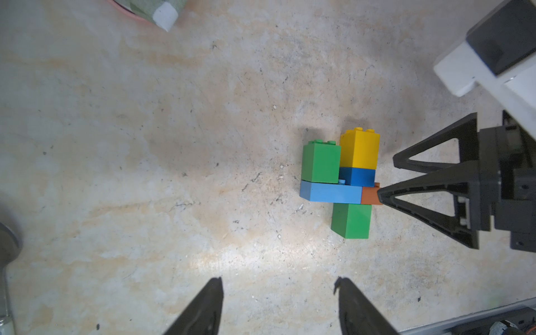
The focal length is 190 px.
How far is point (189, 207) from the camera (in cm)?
19.8
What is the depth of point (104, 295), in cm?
18.4
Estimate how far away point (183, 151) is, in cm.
19.3
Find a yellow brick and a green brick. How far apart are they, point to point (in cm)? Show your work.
Yellow brick: at (360, 143), depth ≈ 19.8 cm
Green brick: at (350, 219), depth ≈ 20.5 cm
Difference in the image plane ≈ 7.7 cm
Depth difference = 20.5 − 19.8 = 0.7 cm
Total distance = √(difference in the image plane² + depth difference²) = √(7.7² + 0.7²) = 7.7 cm
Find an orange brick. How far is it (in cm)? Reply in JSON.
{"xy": [369, 196], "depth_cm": 20.4}
